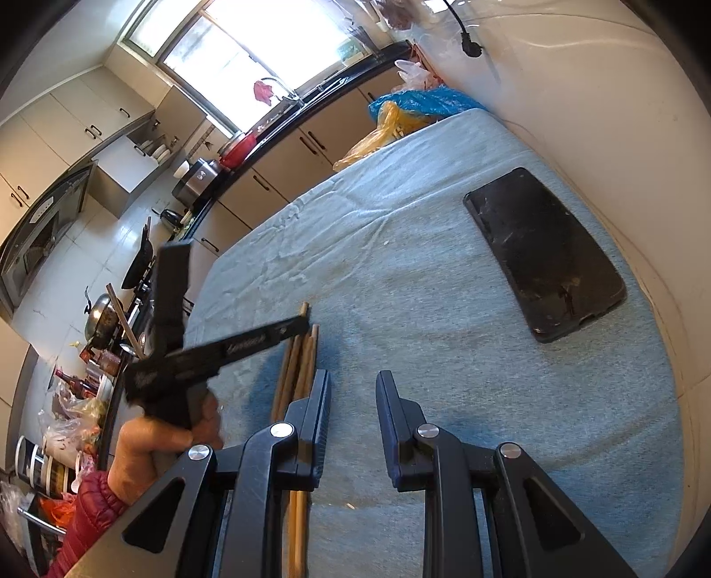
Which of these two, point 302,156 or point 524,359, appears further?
point 302,156

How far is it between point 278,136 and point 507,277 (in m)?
1.421

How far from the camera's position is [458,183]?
256 millimetres

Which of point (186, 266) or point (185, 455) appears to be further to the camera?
point (186, 266)

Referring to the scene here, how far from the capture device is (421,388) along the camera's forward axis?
0.175 metres

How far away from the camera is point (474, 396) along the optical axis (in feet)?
0.492

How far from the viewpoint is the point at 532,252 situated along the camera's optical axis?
0.162 m

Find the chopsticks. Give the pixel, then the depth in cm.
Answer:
(298, 369), 25.2 cm

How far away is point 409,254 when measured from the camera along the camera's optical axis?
247mm

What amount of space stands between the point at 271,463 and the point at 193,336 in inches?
20.31

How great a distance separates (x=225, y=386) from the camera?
320mm

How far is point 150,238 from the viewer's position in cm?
152.2

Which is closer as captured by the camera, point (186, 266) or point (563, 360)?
point (563, 360)

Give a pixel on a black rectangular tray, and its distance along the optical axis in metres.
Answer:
(547, 254), 0.154 metres

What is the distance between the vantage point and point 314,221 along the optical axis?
41.0 centimetres

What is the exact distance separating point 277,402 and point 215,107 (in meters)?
2.257

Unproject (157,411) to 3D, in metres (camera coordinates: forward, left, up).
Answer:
(0.141, 0.131, -0.070)

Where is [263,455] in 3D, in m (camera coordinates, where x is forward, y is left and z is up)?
(0.066, 0.024, -0.042)

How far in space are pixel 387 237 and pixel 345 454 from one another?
210 mm

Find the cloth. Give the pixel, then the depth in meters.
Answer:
(422, 289), 0.218 meters
